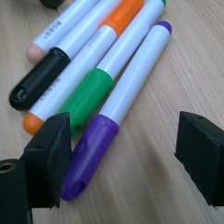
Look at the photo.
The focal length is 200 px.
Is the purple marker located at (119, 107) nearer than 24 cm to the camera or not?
yes
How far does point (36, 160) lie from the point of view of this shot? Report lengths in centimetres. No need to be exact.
6 cm
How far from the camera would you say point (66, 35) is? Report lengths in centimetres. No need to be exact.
14 cm
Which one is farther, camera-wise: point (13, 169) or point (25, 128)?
point (25, 128)
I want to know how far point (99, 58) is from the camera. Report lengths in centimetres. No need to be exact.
13 cm
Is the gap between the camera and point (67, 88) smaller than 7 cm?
no
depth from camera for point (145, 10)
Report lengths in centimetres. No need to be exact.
15 cm
